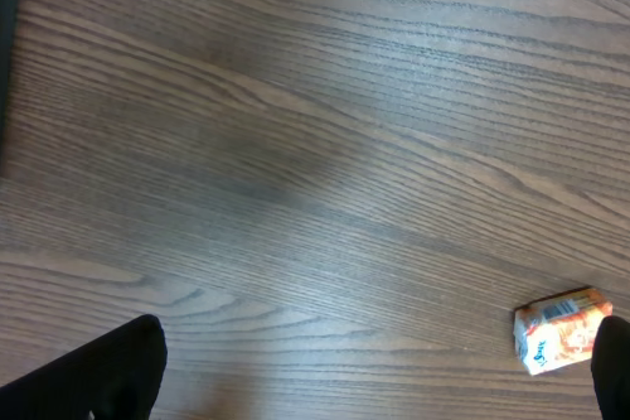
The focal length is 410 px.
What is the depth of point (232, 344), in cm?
32.8
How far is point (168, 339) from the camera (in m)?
0.09
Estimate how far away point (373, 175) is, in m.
0.30
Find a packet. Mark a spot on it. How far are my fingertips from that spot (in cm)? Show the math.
Where the fingertips would meet: at (367, 339), depth: about 9.5 cm
Packet: at (556, 324), depth: about 32.3 cm
Forward = object depth - fingertip depth = 32.3 - 9.5 = 22.8 cm
Right of the fingertips: about 14.8 cm
Down from the fingertips: about 7.0 cm
Total distance = sqrt(forward^2 + right^2 + down^2) = sqrt(22.8^2 + 14.8^2 + 7.0^2) = 28.1 cm
